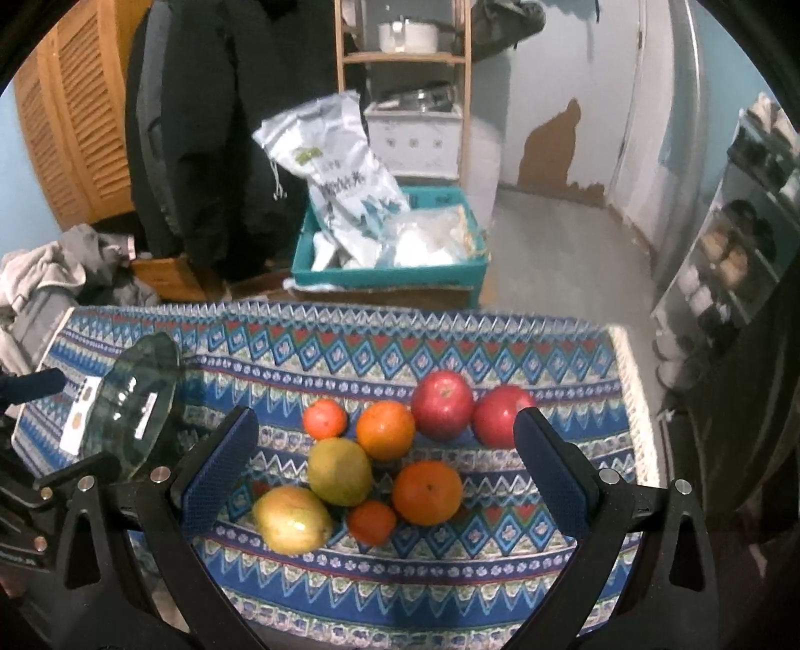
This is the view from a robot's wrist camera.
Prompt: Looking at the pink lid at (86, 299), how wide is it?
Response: not in frame

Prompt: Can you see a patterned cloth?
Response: yes

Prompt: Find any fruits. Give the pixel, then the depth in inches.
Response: (385, 450), 11.0 inches

